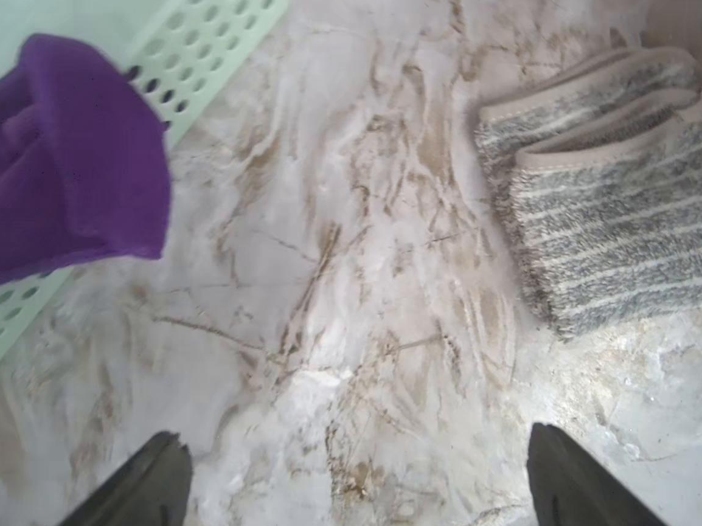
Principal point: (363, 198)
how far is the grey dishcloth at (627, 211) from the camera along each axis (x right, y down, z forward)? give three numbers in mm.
(135, -1, 205)

